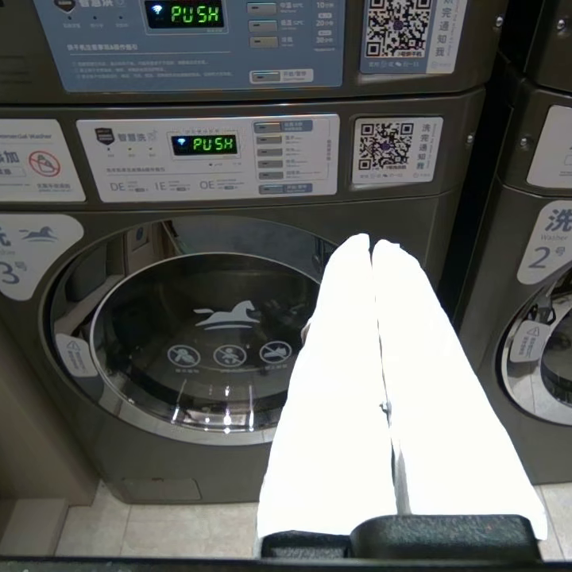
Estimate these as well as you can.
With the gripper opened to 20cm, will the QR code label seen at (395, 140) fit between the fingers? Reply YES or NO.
YES.
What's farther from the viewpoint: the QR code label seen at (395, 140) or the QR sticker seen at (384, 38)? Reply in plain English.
The QR code label is further away.
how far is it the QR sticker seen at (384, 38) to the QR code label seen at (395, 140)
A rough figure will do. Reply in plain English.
Roughly 12cm.
